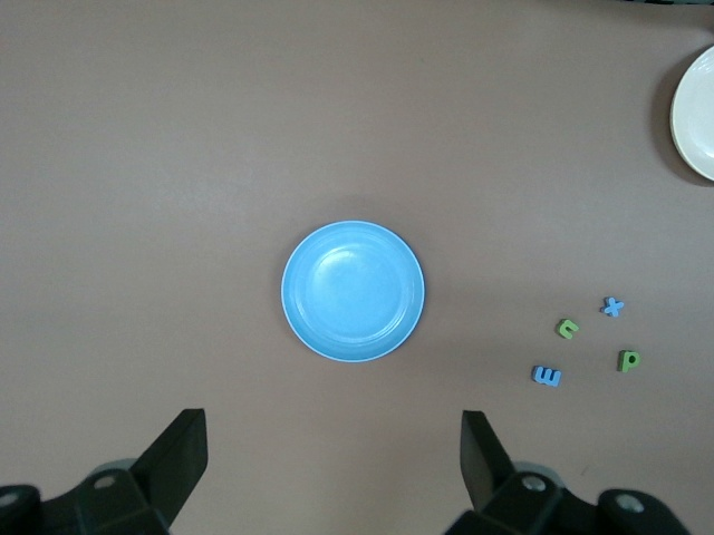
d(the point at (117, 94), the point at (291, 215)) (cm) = 29.8
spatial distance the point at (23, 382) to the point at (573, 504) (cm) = 77.1
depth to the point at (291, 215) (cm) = 62.0
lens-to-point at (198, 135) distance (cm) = 61.0
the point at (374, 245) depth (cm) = 61.9
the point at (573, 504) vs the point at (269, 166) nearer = point at (573, 504)
